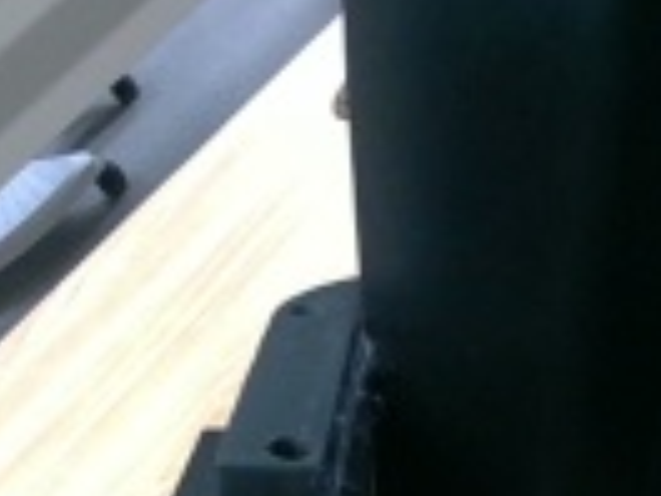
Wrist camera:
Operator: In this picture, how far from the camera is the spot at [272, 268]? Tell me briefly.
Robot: That's 47.4cm.
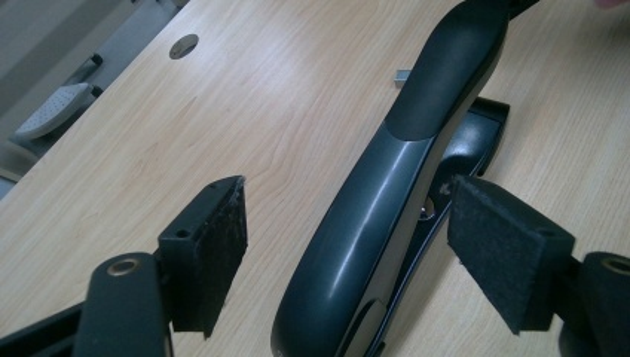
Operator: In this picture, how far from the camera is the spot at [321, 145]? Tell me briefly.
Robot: That's 29.0cm.
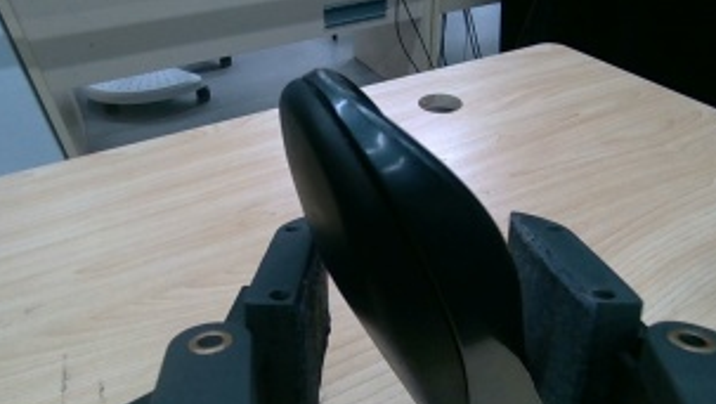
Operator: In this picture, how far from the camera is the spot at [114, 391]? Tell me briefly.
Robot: That's 30.0cm.
